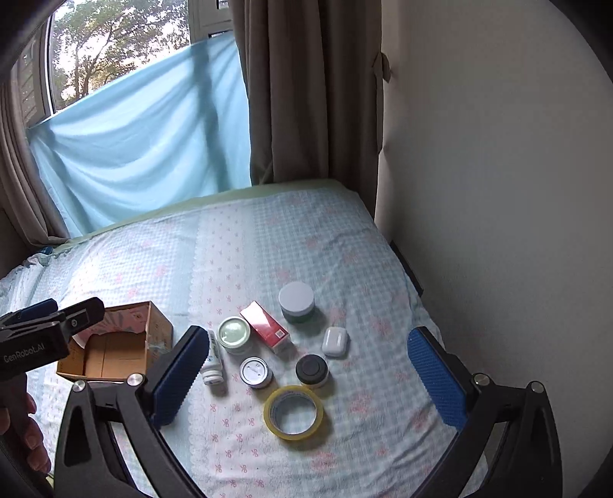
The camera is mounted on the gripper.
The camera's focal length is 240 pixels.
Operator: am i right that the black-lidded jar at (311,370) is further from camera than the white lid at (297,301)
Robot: nope
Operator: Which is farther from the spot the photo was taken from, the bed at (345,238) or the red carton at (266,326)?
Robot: the bed
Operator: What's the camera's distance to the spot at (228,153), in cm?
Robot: 91.5cm
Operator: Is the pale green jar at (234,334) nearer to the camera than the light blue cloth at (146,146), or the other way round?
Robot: the pale green jar
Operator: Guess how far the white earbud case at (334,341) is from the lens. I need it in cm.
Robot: 41.0cm
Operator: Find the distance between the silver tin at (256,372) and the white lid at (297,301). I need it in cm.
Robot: 15.2cm
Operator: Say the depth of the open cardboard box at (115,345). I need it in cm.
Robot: 40.9cm
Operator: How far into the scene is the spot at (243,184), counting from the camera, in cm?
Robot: 103.9cm
